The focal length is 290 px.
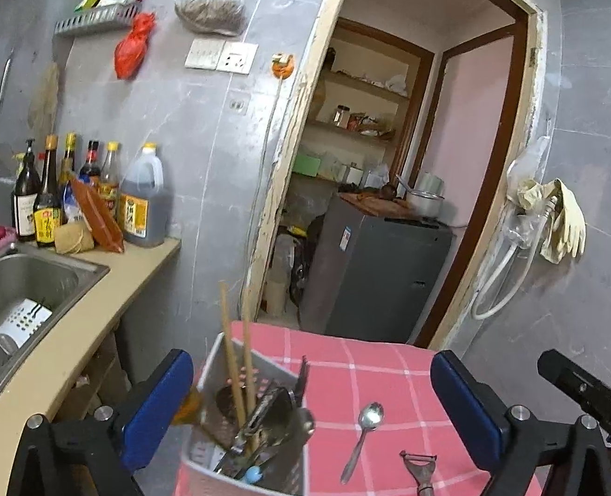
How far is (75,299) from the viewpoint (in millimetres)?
377

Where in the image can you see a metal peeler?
(424,491)

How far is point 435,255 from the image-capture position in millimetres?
1257

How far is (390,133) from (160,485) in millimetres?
2390

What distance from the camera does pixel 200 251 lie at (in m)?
0.76

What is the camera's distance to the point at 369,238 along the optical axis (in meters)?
1.16

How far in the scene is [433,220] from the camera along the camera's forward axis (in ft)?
4.30

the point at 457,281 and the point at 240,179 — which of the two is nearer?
the point at 240,179

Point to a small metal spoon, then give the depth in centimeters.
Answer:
(366, 426), 32.8 centimeters

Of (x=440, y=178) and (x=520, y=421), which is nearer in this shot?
(x=520, y=421)

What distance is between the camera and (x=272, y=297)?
179.3cm

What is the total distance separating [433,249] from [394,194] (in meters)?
0.38

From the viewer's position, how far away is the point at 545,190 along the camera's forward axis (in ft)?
2.05

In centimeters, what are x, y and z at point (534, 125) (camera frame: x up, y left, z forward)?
(43.8, -76.4, 67.3)

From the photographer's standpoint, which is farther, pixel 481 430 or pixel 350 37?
pixel 350 37

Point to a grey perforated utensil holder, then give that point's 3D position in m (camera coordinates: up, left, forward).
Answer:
(247, 491), at (-0.135, 0.034, 0.115)

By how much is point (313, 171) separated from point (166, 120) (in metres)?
1.29

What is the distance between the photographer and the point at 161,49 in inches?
21.64

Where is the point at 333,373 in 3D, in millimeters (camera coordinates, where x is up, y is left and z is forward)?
(-189, -42, 403)

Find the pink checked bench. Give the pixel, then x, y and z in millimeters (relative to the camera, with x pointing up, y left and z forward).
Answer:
(391, 365), at (-197, -146, 442)

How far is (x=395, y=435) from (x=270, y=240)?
1.901 feet
